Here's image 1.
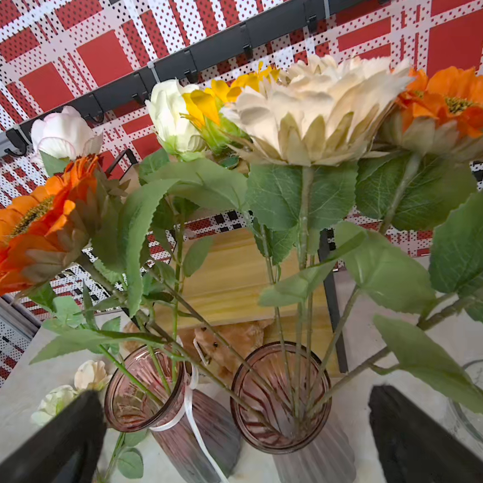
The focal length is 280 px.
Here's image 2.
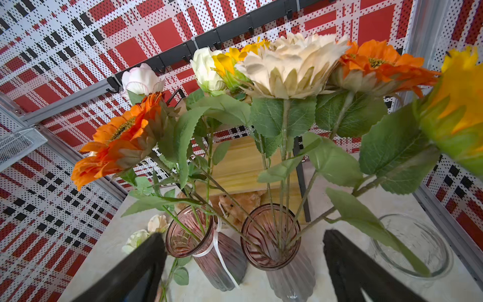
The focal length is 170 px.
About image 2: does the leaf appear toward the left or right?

right

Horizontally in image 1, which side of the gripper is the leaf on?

right

